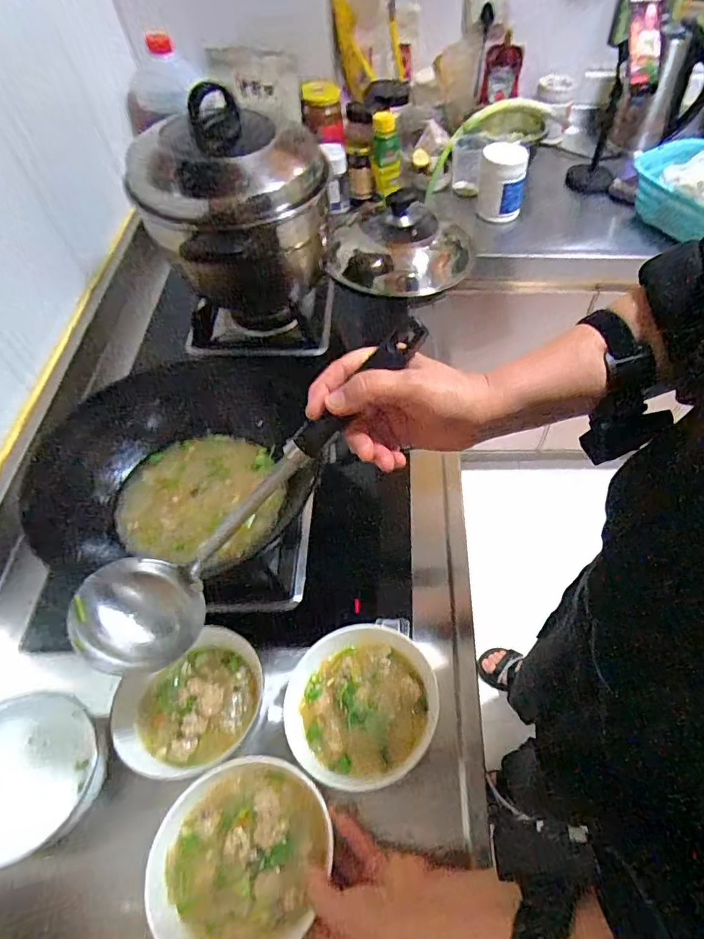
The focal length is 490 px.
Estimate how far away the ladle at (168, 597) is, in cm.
36.6
